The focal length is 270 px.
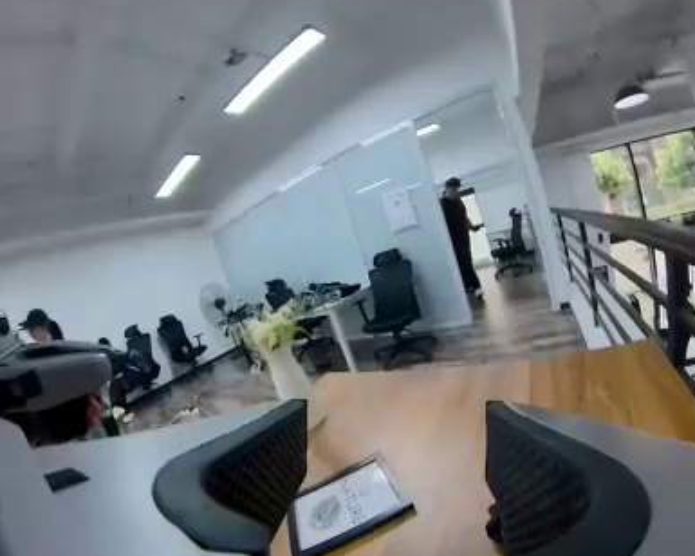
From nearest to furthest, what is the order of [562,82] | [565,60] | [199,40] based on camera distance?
[199,40] → [565,60] → [562,82]

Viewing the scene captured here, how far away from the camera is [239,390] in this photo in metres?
3.253

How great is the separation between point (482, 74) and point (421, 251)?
1941mm

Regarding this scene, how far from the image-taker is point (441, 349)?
2.493 metres

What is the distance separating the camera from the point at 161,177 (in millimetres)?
4455

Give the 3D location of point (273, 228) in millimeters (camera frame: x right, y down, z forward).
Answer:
(-1124, -735, 4110)

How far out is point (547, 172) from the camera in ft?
12.974

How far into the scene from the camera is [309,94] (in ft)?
10.463

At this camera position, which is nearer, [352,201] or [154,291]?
[352,201]

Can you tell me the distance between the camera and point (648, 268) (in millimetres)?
3235

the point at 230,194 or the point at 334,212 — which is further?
the point at 230,194

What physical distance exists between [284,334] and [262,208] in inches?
151.68

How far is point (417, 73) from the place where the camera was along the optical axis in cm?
237.6

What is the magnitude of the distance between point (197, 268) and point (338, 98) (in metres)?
3.878

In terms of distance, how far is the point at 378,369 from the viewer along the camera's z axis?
254.6 cm

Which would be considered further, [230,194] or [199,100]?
[230,194]

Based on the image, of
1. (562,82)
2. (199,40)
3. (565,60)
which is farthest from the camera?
(562,82)

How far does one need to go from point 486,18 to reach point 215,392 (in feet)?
17.384

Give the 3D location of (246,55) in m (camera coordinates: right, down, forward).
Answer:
(-0.828, -1.635, 1.690)

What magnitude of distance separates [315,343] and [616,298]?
3.530 m

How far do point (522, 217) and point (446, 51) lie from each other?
285.7 centimetres

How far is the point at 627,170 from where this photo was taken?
3.286 metres

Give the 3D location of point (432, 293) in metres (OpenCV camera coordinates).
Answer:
(0.937, 0.178, 2.938)
